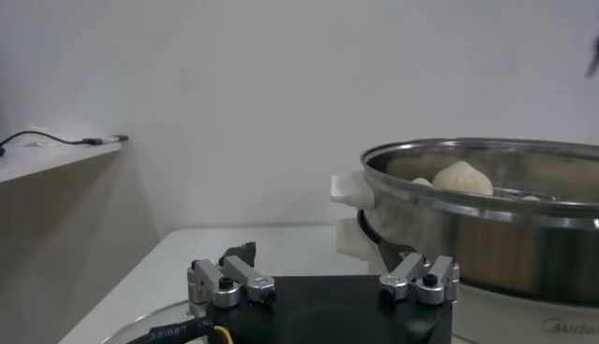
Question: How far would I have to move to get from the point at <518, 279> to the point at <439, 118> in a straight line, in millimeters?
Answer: 487 millimeters

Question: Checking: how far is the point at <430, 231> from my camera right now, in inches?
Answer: 9.8 inches

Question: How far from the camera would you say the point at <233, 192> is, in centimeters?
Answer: 70.5 centimeters

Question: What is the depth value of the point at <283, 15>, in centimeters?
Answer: 60.6 centimeters

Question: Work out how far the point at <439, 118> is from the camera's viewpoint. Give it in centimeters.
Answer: 64.5 centimeters

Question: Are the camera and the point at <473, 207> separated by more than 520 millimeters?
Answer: no

